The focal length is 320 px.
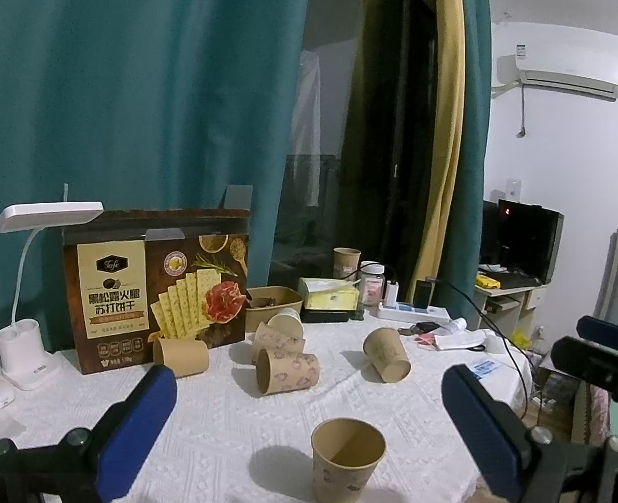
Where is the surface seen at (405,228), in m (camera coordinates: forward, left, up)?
(1.321, -0.412, 0.100)

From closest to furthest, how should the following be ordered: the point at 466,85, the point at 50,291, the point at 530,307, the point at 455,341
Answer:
the point at 50,291 < the point at 455,341 < the point at 466,85 < the point at 530,307

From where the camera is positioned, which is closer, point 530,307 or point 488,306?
point 488,306

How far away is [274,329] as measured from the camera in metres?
0.537

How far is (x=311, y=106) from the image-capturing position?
1572mm

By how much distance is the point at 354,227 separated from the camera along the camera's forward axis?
146.1 centimetres

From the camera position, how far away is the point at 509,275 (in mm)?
1508

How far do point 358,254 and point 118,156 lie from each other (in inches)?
25.22

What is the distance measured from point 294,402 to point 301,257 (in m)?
1.158

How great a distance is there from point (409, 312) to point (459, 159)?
76.1cm

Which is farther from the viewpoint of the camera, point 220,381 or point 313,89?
point 313,89

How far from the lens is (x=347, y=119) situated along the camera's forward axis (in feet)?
4.757

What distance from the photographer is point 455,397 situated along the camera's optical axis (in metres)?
0.096

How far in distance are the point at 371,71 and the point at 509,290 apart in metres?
1.233

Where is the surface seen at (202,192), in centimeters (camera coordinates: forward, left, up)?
(63.3, 22.2, 12.5)

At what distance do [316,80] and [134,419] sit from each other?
5.758 feet

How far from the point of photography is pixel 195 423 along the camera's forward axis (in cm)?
36.1

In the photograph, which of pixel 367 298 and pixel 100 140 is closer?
pixel 100 140

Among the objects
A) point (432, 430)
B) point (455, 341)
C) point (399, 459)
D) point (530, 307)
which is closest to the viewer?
point (399, 459)

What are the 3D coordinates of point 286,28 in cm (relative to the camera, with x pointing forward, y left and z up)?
(54.7, 4.5, 46.8)

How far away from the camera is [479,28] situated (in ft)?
4.173

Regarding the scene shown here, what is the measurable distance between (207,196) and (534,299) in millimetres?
1838

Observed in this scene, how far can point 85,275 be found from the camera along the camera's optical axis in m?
0.389
